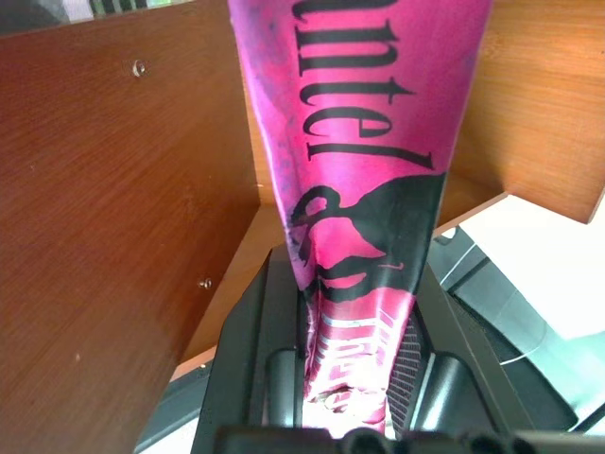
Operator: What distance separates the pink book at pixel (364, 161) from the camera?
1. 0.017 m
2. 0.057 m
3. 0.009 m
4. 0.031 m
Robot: 2
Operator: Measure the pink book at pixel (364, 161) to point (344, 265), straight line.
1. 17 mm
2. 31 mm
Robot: 1
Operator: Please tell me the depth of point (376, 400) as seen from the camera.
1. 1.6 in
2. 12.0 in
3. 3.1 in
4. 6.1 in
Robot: 3
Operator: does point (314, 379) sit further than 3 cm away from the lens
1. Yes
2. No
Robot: 1
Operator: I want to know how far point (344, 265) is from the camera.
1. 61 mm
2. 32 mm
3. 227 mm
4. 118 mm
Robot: 1
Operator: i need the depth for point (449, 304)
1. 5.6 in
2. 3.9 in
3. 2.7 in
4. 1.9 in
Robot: 3
